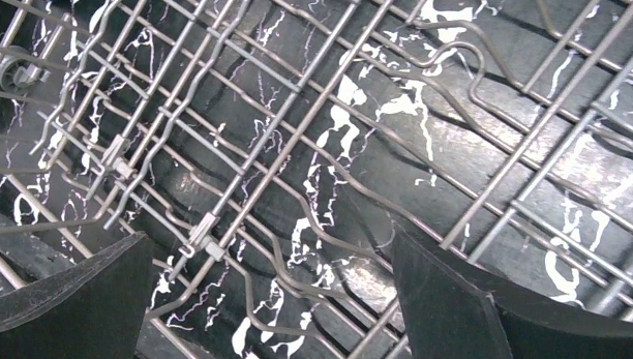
<question>Report the depth value at point 196,91.</question>
<answer>28.7cm.</answer>
<question>Looking at this photo, would you say point 449,10 is nearer to the camera than point 505,308? Write 1 for yes and 0 for no.</question>
<answer>0</answer>
<question>Tell me the distance from the camera to point 355,345.</question>
<answer>25.8cm.</answer>
